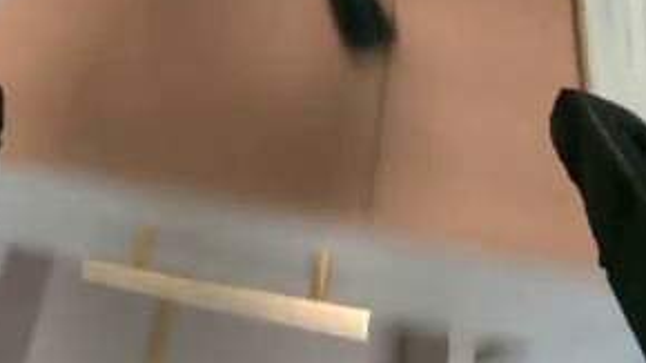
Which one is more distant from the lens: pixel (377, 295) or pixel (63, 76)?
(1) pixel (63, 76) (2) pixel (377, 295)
(2)
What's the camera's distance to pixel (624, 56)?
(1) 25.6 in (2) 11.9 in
(2)
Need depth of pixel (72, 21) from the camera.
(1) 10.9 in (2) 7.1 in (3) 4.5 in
(1)
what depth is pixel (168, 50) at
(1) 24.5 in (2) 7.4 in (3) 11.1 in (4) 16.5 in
(3)
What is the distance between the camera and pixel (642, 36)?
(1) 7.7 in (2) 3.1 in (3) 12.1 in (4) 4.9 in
(3)
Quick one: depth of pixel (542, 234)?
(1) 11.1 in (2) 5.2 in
(1)
